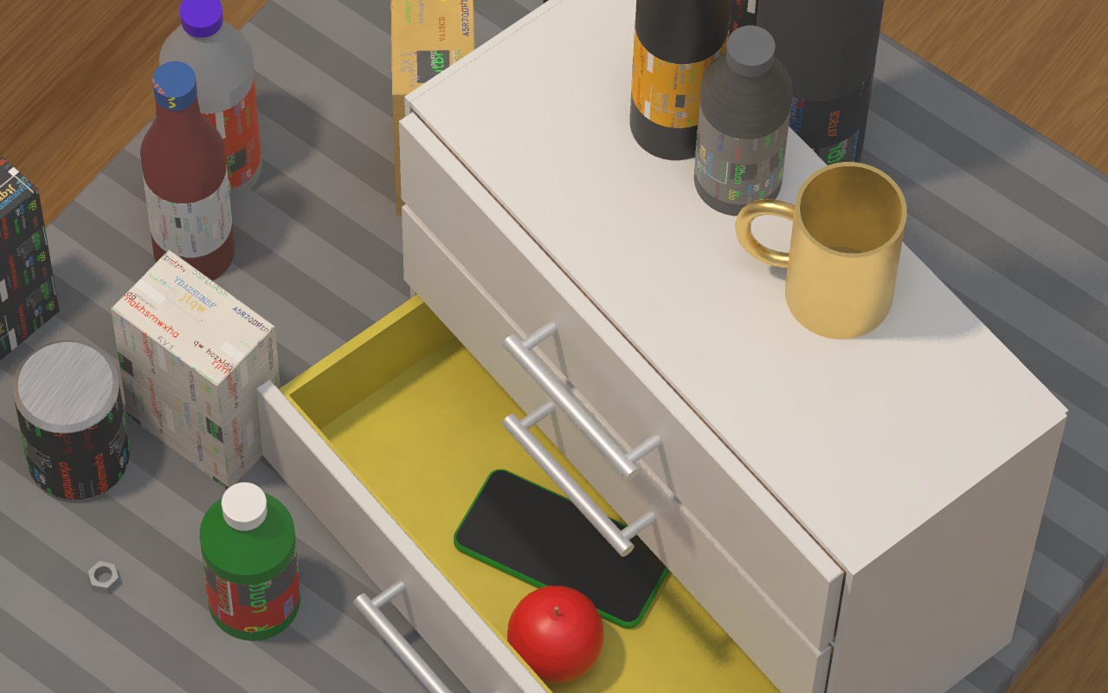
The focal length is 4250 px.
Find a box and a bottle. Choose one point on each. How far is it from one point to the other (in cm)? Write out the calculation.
Box: at (195, 366), depth ≈ 291.1 cm
Bottle: at (743, 123), depth ≈ 267.4 cm
Difference across the image ≈ 39.6 cm
Depth difference = 291.1 - 267.4 = 23.7 cm
Distance = sqrt(difference across the image^2 + depth difference^2) = sqrt(39.6^2 + 23.7^2) = 46.2 cm
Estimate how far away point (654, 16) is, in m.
2.666
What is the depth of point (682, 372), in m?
2.712
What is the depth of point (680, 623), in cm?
298.4
